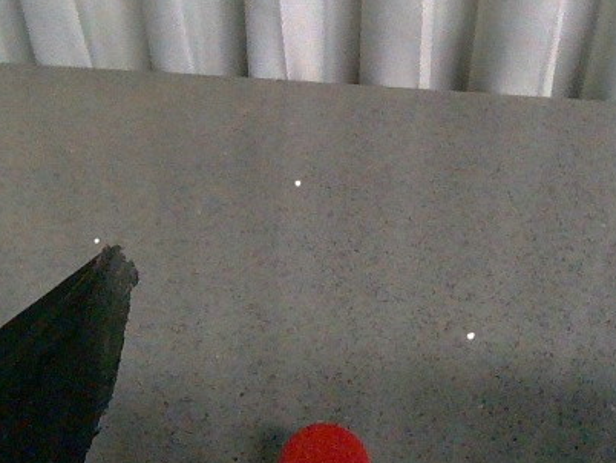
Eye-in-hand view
Seen from my wrist camera, is the button above or below my line, and how far? Give it in millimetres. Digits only. Count up as positive.
-167
Could you tell me how far to the left or right the button is from the fingers? Give it in millimetres. Digits only. Use signs: + is right.
-5
gripper pushed 31 mm where it points... still short of the button?
yes
